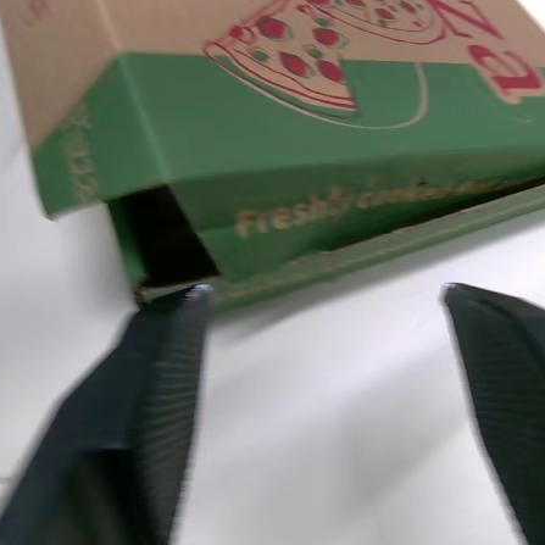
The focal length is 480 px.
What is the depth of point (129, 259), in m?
0.143
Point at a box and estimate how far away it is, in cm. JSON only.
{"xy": [283, 124], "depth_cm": 13.4}
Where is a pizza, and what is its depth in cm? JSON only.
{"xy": [283, 48], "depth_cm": 15.4}
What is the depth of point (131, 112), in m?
0.119
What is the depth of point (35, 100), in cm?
14.6
